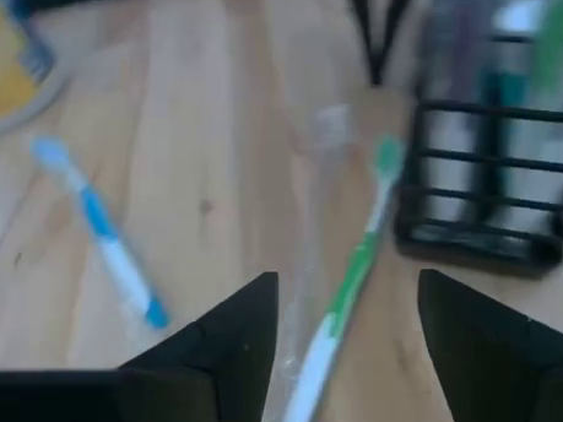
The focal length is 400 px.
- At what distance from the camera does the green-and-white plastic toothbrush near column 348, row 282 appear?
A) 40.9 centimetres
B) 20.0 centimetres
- B) 20.0 centimetres
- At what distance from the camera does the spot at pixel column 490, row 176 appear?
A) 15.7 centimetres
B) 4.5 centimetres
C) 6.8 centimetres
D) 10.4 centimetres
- A) 15.7 centimetres
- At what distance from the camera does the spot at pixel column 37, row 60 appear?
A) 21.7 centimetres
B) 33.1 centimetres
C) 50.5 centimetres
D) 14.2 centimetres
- B) 33.1 centimetres
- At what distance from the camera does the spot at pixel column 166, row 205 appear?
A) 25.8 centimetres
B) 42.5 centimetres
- A) 25.8 centimetres
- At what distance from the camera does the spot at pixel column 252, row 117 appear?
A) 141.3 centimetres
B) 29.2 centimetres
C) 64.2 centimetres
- B) 29.2 centimetres
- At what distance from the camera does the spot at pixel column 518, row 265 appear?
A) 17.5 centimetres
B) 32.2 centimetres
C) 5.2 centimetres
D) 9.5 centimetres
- A) 17.5 centimetres
